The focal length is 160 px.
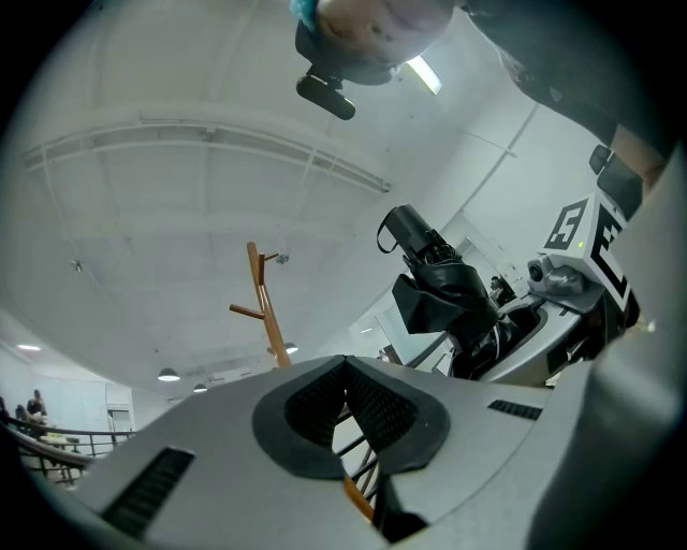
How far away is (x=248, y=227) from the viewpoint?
226.8 centimetres

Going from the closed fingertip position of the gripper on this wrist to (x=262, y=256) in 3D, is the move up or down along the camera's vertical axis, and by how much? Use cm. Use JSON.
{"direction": "up", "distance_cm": 11.1}

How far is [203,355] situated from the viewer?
13.219 ft

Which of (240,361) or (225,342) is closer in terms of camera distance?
(225,342)

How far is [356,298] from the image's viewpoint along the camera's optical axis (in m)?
3.447

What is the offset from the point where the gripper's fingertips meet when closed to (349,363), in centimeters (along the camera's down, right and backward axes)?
(0.3, -0.4, 1.3)

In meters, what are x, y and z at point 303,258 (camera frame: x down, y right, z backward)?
(-0.373, -0.834, -3.319)

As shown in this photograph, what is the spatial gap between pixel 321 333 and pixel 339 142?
14.446 ft

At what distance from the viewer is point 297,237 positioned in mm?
2867

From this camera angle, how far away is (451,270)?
11.7 centimetres

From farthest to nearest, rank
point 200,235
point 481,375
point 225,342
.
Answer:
point 225,342
point 200,235
point 481,375

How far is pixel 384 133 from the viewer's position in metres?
1.868

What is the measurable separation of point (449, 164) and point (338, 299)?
11.153 feet

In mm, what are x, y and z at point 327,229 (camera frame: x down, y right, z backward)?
(-900, -293, -3031)

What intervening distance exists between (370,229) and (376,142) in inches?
59.11

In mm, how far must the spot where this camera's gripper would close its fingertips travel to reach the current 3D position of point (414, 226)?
120

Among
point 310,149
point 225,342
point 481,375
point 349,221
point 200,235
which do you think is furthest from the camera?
point 225,342

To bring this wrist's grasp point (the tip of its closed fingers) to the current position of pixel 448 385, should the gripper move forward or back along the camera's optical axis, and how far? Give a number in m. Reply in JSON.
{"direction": "back", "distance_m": 0.052}

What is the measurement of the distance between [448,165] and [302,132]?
2060mm

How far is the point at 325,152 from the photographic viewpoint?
5.848 ft

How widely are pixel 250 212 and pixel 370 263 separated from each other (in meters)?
2.259

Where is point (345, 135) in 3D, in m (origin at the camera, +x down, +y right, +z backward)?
(-1.843, 0.025, -1.738)

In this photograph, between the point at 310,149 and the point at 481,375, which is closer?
the point at 481,375

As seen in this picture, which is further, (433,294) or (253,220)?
(253,220)

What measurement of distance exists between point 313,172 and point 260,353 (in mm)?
5969

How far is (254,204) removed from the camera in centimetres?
206.8

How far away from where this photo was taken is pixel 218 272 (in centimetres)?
260.6
